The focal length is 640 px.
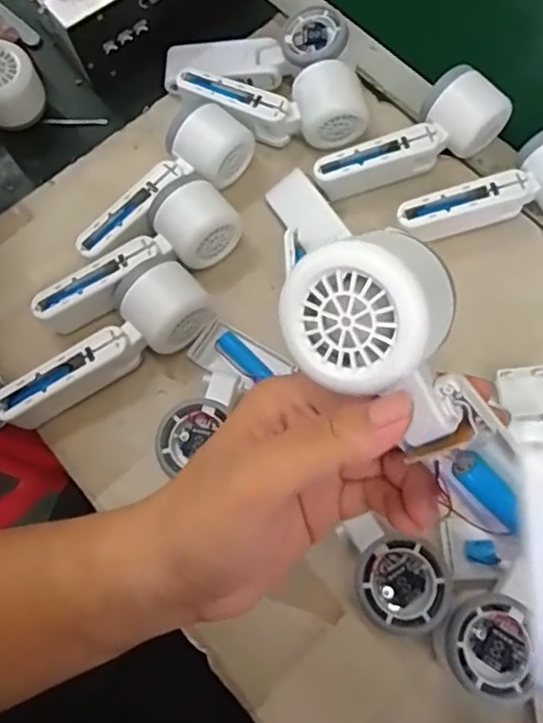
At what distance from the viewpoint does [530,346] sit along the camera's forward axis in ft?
1.573

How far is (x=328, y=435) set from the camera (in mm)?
223

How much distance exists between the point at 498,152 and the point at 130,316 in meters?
0.341

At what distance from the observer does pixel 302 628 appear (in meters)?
0.437

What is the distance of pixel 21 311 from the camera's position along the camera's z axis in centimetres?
50.7

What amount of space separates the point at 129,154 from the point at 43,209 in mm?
89

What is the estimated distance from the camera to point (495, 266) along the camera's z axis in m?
0.497

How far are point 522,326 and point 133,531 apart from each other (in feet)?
1.130

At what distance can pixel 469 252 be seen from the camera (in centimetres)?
49.9

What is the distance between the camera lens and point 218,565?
0.243 metres

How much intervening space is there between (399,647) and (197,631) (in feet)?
0.439

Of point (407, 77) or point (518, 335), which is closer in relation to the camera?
point (518, 335)

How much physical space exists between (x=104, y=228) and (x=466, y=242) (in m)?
0.287

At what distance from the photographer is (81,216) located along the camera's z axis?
54.5cm

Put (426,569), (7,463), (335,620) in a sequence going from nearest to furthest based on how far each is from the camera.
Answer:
(426,569) → (335,620) → (7,463)

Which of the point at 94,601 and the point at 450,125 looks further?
the point at 450,125

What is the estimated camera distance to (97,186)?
0.553 metres

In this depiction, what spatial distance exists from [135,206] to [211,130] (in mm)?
85

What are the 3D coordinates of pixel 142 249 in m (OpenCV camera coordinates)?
(-0.098, -0.085, 0.481)

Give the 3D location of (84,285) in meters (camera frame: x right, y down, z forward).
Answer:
(-0.141, -0.058, 0.483)

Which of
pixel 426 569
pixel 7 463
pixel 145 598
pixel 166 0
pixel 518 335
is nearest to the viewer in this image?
pixel 145 598

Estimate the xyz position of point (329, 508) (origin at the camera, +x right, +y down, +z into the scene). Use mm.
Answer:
(27, 67, 299)

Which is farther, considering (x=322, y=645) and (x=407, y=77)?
(x=407, y=77)
